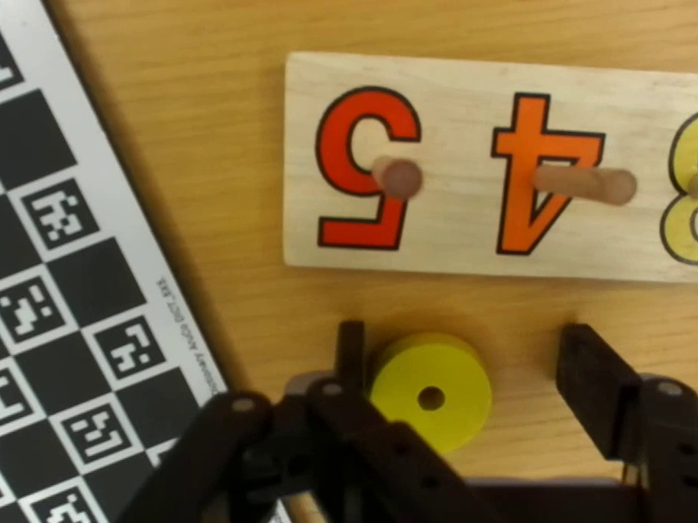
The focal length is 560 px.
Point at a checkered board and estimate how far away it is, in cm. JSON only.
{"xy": [30, 305], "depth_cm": 15.1}
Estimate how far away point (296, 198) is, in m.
0.144
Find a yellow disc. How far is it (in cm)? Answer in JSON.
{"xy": [436, 417], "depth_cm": 16.3}
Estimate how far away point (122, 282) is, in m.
0.152
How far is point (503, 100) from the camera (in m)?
0.139
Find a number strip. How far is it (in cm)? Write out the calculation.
Location: (640, 144)
Endpoints: (563, 277), (573, 68)
Apparent span = sqrt((573 - 563)**2 + (277 - 68)**2) = 209 px
True span ~ 5.3 cm
Depth = focal length * true span / apparent span = 560 * 5.3 / 209 = 14.2 cm
